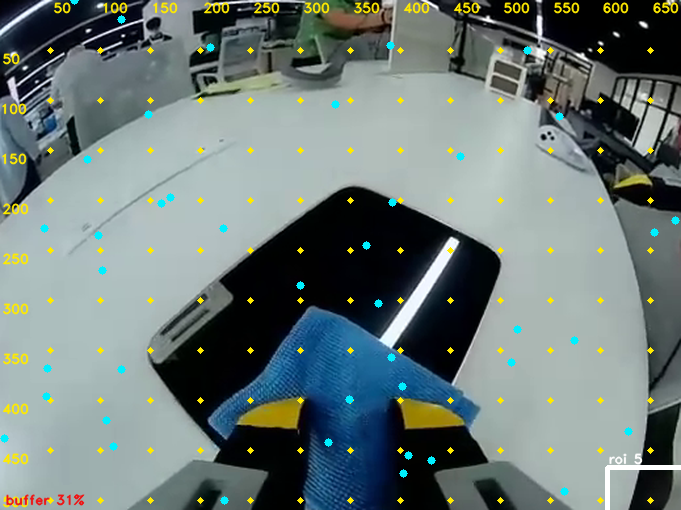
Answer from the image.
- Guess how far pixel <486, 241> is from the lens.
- 22.1 centimeters
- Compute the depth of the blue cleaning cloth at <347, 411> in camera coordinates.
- 10.6 centimeters
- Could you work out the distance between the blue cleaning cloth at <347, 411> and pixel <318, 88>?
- 71.5 centimeters
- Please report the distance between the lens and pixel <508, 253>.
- 21.2 centimeters
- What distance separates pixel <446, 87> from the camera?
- 79.4 centimeters
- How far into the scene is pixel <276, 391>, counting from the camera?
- 11.2 centimeters
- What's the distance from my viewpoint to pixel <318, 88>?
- 61.8 centimeters
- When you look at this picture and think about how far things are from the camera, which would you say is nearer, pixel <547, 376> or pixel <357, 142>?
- pixel <547, 376>
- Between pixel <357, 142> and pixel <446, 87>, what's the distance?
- 71.4 centimeters
